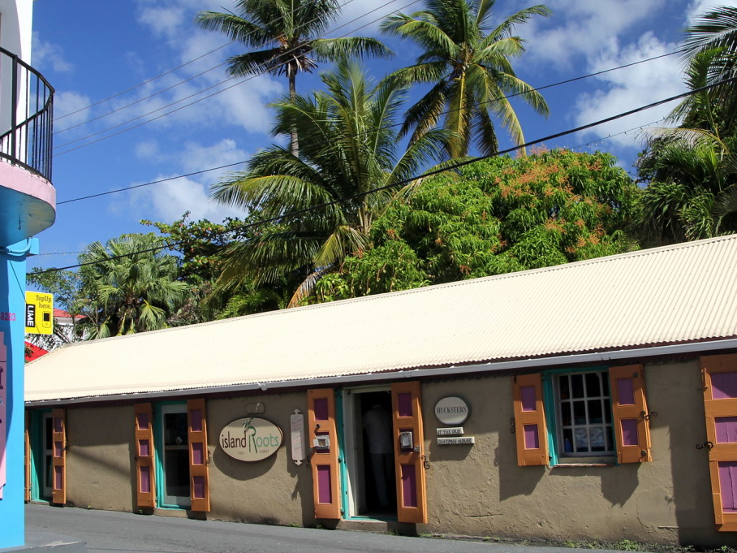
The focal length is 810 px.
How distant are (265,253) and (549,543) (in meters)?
15.1

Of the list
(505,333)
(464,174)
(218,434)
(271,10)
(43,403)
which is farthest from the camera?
(271,10)

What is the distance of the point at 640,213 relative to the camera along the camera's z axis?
62.3 ft

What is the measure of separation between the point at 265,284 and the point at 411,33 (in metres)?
10.7

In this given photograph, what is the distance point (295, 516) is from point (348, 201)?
42.0 ft

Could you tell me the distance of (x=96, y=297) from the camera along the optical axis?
93.4 ft

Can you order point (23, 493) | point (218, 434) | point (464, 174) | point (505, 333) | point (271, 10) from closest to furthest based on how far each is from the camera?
point (23, 493), point (505, 333), point (218, 434), point (464, 174), point (271, 10)

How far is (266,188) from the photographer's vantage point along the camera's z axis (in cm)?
2267

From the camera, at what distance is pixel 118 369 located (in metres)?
17.1

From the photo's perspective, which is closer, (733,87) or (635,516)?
(635,516)

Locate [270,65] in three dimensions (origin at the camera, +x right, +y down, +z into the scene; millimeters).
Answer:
(-3985, -8605, 33273)

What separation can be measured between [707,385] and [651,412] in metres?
0.76

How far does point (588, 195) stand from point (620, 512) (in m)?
13.9

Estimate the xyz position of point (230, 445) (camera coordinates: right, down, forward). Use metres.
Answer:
(-2.34, 2.86, 13.83)

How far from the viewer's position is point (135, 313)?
28298 mm

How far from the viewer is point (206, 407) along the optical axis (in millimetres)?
14258

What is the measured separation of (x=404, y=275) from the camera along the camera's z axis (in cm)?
2077

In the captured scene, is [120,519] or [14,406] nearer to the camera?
[14,406]

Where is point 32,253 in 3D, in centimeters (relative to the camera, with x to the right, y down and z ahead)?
(-405, -27, 991)

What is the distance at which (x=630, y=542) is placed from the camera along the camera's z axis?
964cm

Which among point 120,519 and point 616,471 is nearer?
point 616,471

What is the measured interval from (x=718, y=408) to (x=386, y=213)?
14.5 meters

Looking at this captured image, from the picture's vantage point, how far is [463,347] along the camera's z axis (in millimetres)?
11640
